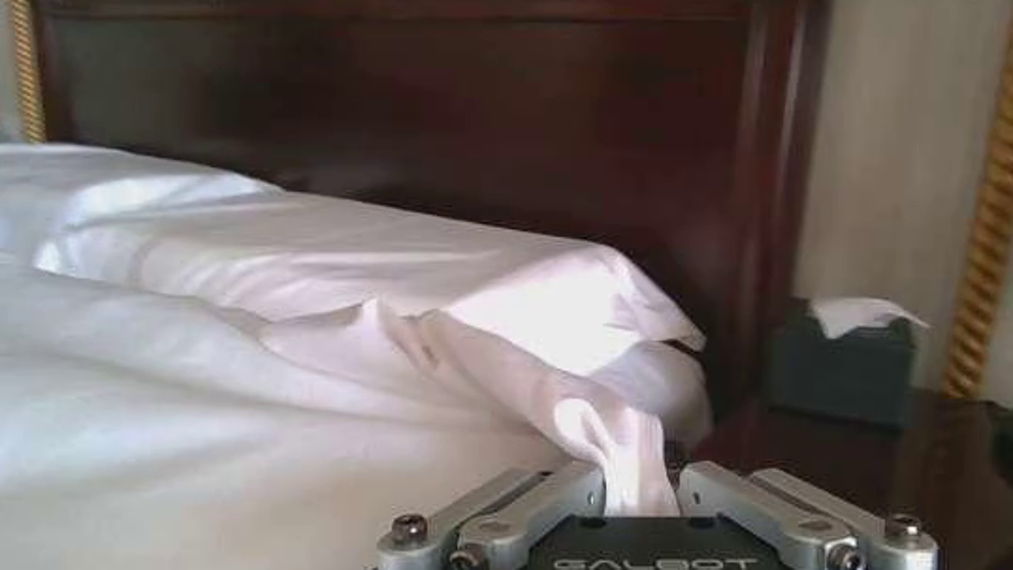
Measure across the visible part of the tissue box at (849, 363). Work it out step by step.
Real size ≈ 11.8 cm
Endpoints: (771, 351), (910, 374)
Apparent size = √((910 - 771)² + (374 - 351)²) = 141 px
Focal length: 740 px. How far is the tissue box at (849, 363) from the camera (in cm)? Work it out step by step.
Depth = focal length · real size / apparent size = 740 · 11.8 / 141 = 61.9 cm
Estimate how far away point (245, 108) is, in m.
1.367
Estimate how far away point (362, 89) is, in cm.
120.1
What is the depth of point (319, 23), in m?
1.225
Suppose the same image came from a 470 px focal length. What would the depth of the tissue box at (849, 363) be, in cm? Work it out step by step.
Depth = focal length · real size / apparent size = 470 · 11.8 / 141 = 39.3 cm
